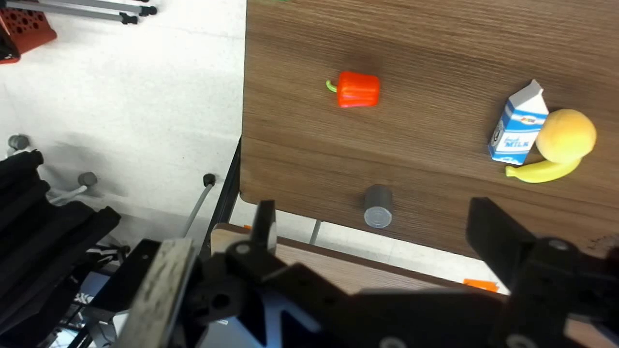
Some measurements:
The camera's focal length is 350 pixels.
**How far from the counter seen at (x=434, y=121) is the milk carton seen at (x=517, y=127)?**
roughly 11.8 cm

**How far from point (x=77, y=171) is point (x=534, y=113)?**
roughly 224.5 cm

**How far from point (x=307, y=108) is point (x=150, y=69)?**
roughly 126.9 cm

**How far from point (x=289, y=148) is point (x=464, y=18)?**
roughly 32.0 cm

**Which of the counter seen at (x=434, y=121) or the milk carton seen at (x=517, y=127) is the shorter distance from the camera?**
the milk carton

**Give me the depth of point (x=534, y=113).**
roughly 42.4 cm

